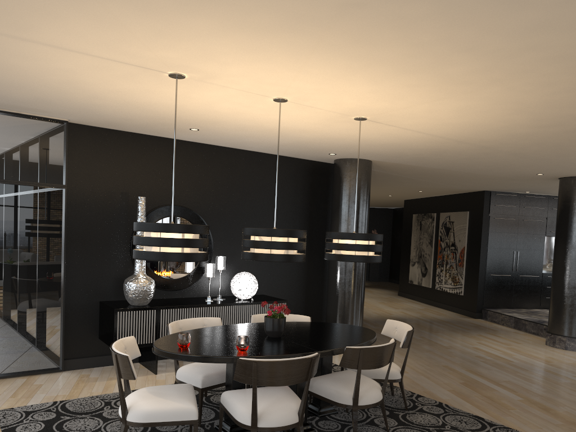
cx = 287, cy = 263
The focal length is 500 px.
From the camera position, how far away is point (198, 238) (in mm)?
3476

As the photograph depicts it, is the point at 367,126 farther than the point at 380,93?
Yes

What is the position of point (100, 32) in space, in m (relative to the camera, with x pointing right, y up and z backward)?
(-1.06, 1.31, -2.82)

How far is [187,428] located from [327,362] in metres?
1.34

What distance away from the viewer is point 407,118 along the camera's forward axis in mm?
4528

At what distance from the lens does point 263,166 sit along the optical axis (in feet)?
22.5

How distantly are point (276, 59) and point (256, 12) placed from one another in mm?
676

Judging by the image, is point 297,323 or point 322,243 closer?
point 297,323

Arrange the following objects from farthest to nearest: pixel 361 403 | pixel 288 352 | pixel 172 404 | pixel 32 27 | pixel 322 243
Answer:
pixel 322 243, pixel 361 403, pixel 288 352, pixel 172 404, pixel 32 27

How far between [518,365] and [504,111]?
13.0 feet

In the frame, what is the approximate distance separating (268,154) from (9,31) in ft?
13.9

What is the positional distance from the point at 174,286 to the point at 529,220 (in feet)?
26.7

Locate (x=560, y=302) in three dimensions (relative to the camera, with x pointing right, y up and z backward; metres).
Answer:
(4.35, -0.62, -7.93)

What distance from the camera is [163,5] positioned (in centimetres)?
244

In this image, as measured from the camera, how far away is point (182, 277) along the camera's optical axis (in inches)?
246

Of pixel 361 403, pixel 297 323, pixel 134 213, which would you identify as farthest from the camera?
pixel 134 213

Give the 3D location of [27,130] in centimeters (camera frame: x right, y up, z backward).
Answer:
(-270, 138, -514)

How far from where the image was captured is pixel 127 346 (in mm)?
3722

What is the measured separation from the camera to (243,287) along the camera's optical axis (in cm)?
617

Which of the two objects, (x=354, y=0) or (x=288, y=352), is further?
(x=288, y=352)

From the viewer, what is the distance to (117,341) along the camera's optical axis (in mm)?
3620

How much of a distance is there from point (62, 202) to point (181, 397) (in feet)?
9.80

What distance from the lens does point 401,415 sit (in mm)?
4586
